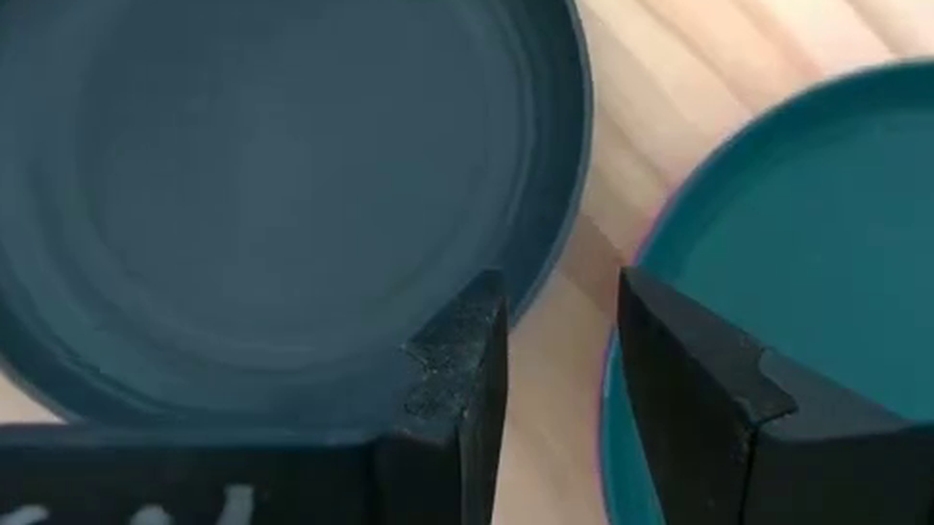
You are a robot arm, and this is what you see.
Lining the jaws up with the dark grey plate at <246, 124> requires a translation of 4 inches left and 0 inches up.
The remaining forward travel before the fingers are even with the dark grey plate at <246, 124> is 4 inches.
